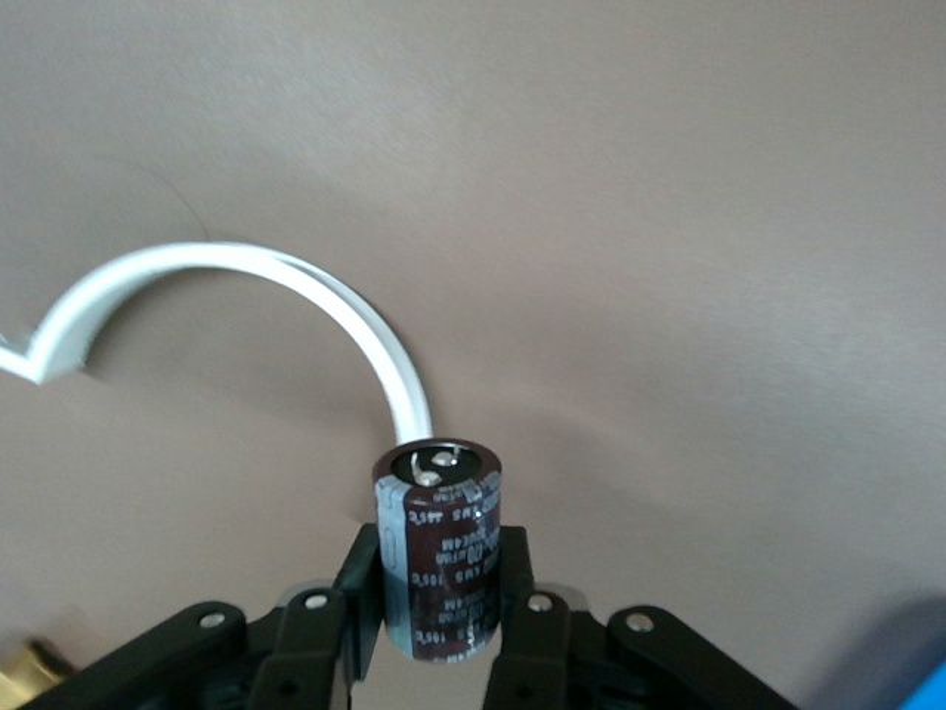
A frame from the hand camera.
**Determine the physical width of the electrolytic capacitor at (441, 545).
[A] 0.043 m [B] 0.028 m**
B

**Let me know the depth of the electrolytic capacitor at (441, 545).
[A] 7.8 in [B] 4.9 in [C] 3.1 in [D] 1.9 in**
B

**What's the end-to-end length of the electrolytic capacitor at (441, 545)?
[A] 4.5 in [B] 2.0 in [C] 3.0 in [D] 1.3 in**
B

